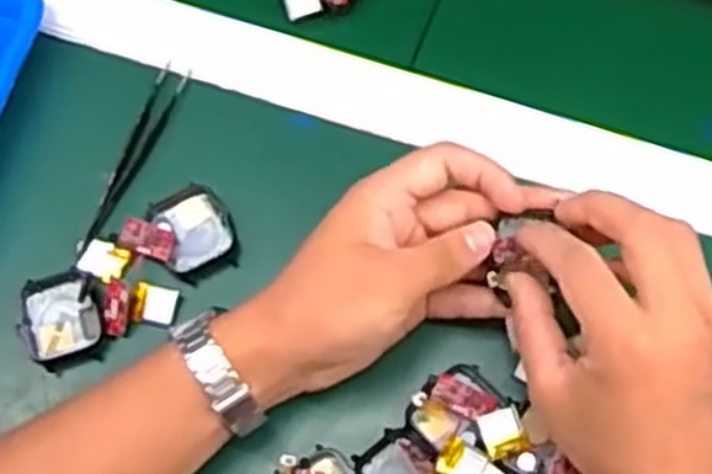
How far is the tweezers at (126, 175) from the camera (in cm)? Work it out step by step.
Edges: (177, 77), (78, 259)
True span across the line of sight ≈ 10.8 cm
Span in the image = √((177 − 78)² + (259 − 77)²) = 207 px
Focal length ≈ 980 px
Depth = focal length × true span ÷ span in the image = 980 × 10.8 ÷ 207 = 51.1 cm
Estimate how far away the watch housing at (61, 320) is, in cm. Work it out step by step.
Edges: (60, 273), (60, 369)
True span across the line of sight ≈ 4.8 cm
Span in the image = 369 − 273 = 96 px
Depth = focal length × true span ÷ span in the image = 980 × 4.8 ÷ 96 = 49.0 cm
